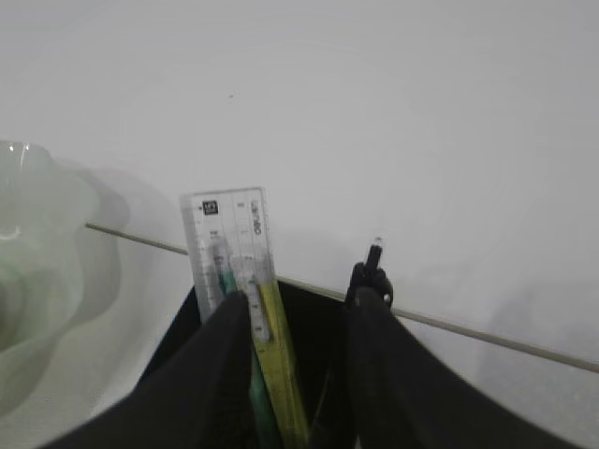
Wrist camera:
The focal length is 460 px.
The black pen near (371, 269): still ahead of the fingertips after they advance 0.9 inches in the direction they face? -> yes
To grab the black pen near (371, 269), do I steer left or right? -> right
